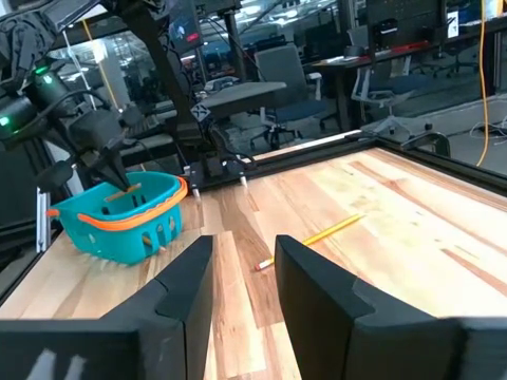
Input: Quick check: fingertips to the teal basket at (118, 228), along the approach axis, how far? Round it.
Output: ~13 inches
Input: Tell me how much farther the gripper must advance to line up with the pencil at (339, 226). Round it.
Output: ~13 inches
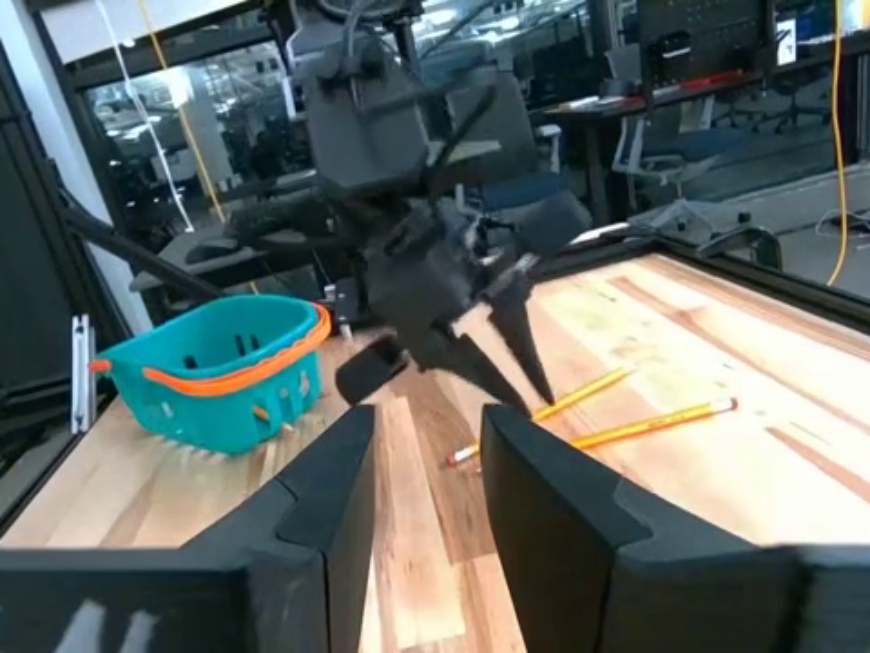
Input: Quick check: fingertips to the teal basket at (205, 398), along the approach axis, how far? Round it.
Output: ~13 inches
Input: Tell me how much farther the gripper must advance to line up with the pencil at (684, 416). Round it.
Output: ~11 inches
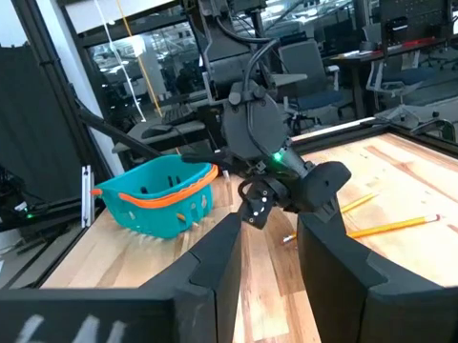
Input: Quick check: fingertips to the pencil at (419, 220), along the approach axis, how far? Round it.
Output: ~10 inches
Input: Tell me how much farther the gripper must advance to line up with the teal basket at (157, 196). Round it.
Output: ~13 inches
